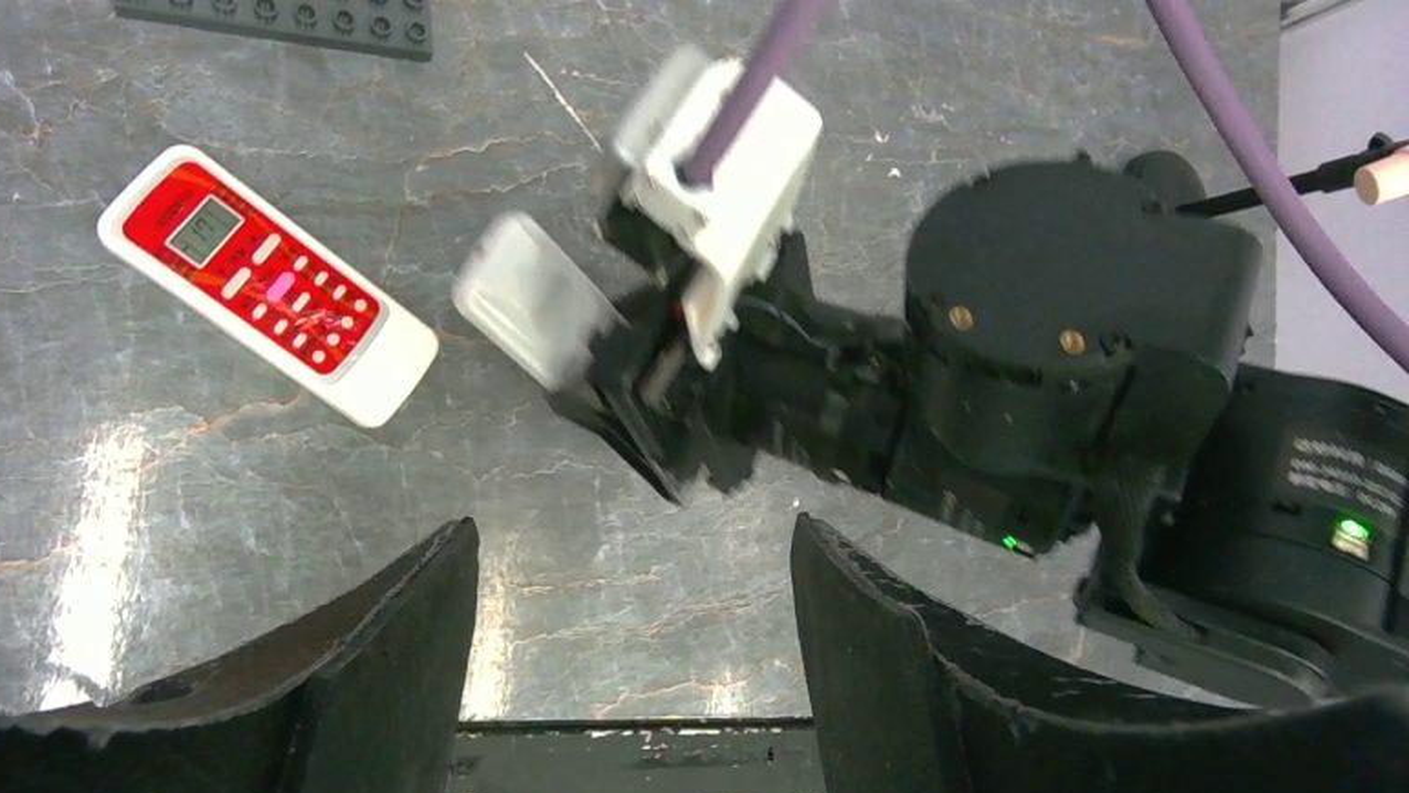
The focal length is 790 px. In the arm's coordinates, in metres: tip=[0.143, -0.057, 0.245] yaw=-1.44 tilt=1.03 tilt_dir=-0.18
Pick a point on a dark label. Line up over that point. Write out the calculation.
Dark label: pixel (1342, 475)
Spot straight below the gripper: (404, 518)
Gap right in the image ≈ 0.169 m
Gap up in the image ≈ 0.013 m
Image right, in the arm's axes = (cos(yaw), sin(yaw)) = (cos(-1.44), sin(-1.44)) = (0.130, -0.991)
Image up, in the arm's axes = (-sin(yaw), cos(yaw)) = (0.991, 0.130)
Move = gap right · image right + gap up · image up = 0.169 · (0.130, -0.991) + 0.013 · (0.991, 0.130) = (0.035, -0.166) m
New position = tip + move = (0.143, -0.057) + (0.035, -0.166) = (0.178, -0.223) m
Distance to move = √(0.035² + (-0.166)²) = 0.170 m
Lined up already (within 0.02 m)? 0.170 ≥ 0.02, so no
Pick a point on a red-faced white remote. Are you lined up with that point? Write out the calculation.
Red-faced white remote: pixel (190, 227)
Spot straight below the gripper: (404, 518)
Gap right in the image ≈ -0.090 m
Gap up in the image ≈ 0.118 m
Image right, in the arm's axes = (cos(yaw), sin(yaw)) = (cos(-1.44), sin(-1.44)) = (0.130, -0.991)
Image up, in the arm's axes = (-sin(yaw), cos(yaw)) = (0.991, 0.130)
Move = gap right · image right + gap up · image up = -0.090 · (0.130, -0.991) + 0.118 · (0.991, 0.130) = (0.105, 0.105) m
New position = tip + move = (0.143, -0.057) + (0.105, 0.105) = (0.248, 0.048) m
Distance to move = √(0.105² + 0.105²) = 0.148 m
Lined up (within 0.02 m)? 0.148 ≥ 0.02, so no
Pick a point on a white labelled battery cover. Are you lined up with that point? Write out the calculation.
White labelled battery cover: pixel (523, 293)
Spot straight below the gripper: (404, 518)
Gap right in the image ≈ 0.031 m
Gap up in the image ≈ 0.091 m
Image right, in the arm's axes = (cos(yaw), sin(yaw)) = (cos(-1.44), sin(-1.44)) = (0.130, -0.991)
Image up, in the arm's axes = (-sin(yaw), cos(yaw)) = (0.991, 0.130)
Move = gap right · image right + gap up · image up = 0.031 · (0.130, -0.991) + 0.091 · (0.991, 0.130) = (0.094, -0.019) m
New position = tip + move = (0.143, -0.057) + (0.094, -0.019) = (0.237, -0.076) m
Distance to move = √(0.094² + (-0.019)²) = 0.096 m
Lined up (within 0.02 m)? 0.096 ≥ 0.02, so no
